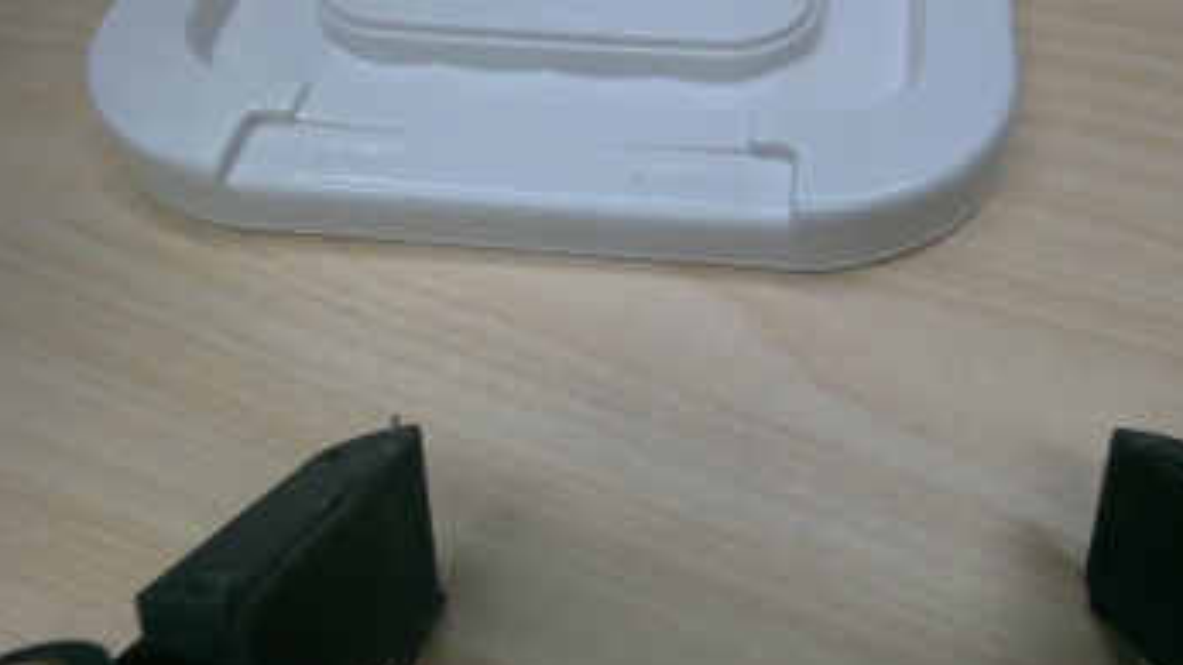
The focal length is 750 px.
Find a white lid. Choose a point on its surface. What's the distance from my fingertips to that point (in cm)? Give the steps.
Where the fingertips would meet: at (750, 454), depth ≈ 11.2 cm
White lid: at (557, 128), depth ≈ 13.2 cm
Ahead = object depth - fingertip depth = 13.2 - 11.2 = 2.0 cm
Right of the fingertips ≈ -3.3 cm
Down from the fingertips ≈ -5.6 cm
Straight-line distance = √(ahead² + right² + down²) = √(2.0² + (-3.3)² + (-5.6)²) = 6.8 cm
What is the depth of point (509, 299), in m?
0.122
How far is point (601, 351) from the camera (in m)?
0.117
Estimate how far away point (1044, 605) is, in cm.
9.8
